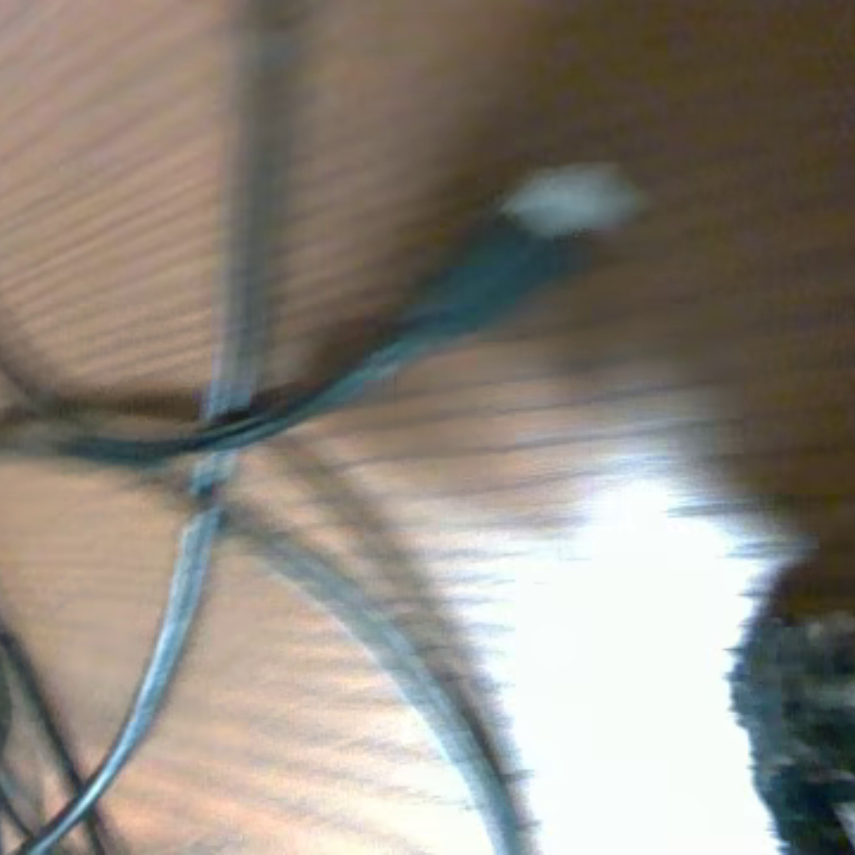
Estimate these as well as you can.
Straight-line range from the fingertips to the plug at (571,203): 66 millimeters.
